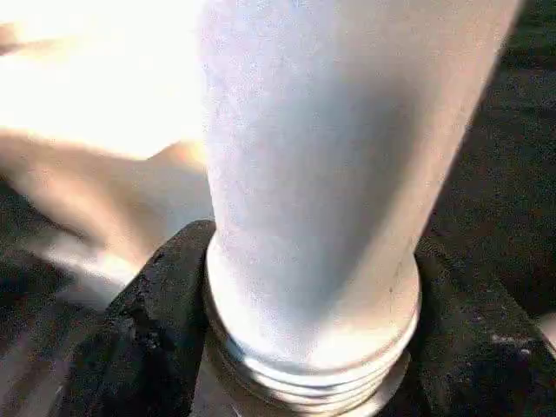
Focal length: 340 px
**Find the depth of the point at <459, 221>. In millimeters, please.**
That's 162 mm.

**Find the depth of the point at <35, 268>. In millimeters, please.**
That's 157 mm.

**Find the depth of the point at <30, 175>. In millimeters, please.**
That's 192 mm.

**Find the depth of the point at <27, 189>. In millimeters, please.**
That's 187 mm.

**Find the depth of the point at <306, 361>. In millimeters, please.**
That's 72 mm.

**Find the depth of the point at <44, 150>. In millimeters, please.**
That's 190 mm.

